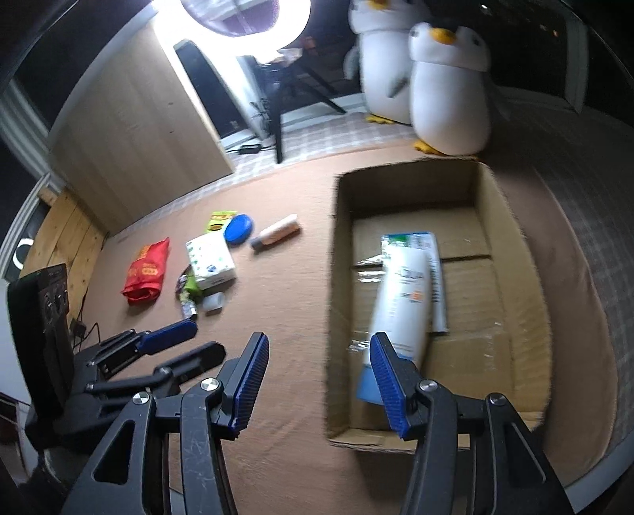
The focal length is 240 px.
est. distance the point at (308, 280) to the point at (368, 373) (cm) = 12.7
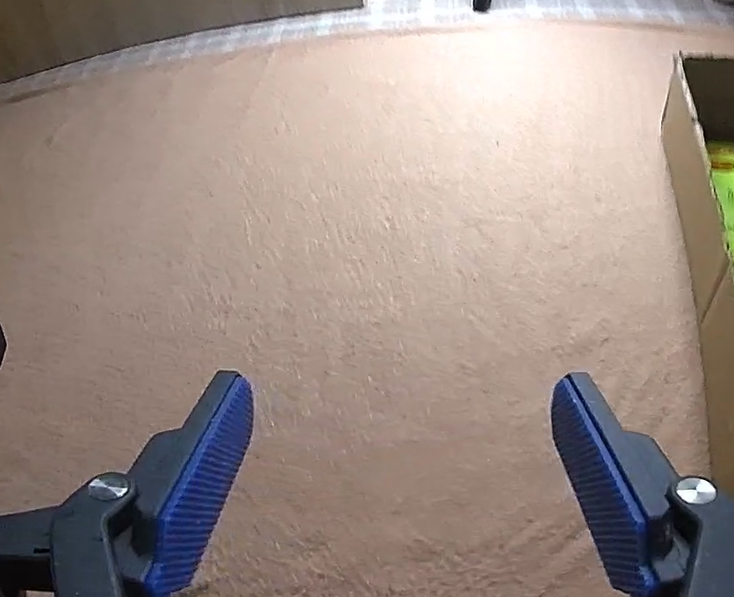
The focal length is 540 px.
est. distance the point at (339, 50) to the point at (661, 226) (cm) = 29.8
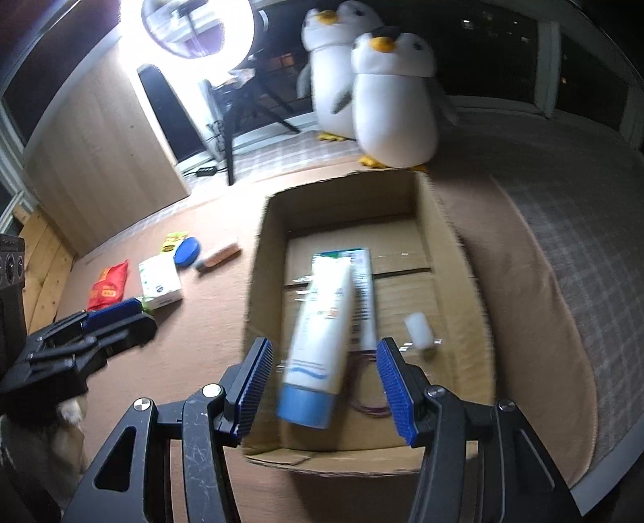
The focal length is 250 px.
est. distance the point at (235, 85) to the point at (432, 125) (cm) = 34.4
